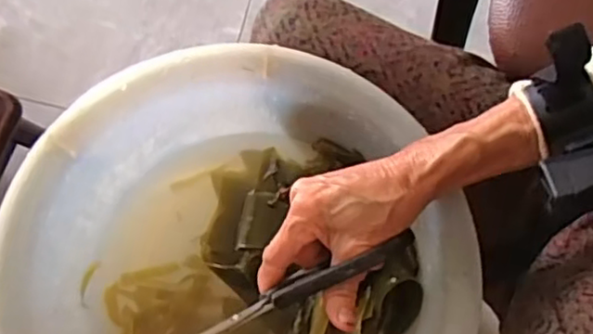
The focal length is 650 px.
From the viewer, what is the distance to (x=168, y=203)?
564 millimetres

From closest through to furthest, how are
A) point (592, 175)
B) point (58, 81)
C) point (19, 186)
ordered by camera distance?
point (592, 175) < point (19, 186) < point (58, 81)

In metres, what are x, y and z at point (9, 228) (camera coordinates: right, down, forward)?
(-0.191, 0.042, 0.441)

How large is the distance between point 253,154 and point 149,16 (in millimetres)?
538

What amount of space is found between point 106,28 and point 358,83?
2.165ft

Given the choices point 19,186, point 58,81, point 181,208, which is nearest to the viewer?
point 19,186

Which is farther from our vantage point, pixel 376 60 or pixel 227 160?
pixel 227 160

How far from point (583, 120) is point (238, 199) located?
283 millimetres

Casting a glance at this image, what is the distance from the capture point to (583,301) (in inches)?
15.11

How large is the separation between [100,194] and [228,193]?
0.102 meters

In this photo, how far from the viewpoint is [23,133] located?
2.568 feet

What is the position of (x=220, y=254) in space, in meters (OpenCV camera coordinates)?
(-0.062, 0.073, 0.531)

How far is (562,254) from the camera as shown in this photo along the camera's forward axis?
0.446 metres

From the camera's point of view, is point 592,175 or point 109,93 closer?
point 592,175

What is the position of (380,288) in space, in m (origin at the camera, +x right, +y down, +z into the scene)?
(0.064, 0.092, 0.484)

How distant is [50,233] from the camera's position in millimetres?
473

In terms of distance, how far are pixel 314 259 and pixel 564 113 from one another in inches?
7.13

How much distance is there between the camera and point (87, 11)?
103.0 centimetres

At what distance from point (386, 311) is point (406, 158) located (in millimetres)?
136

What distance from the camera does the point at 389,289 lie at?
482mm

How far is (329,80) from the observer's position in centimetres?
47.1

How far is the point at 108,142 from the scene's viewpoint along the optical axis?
1.615ft

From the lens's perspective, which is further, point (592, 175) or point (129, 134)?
point (129, 134)
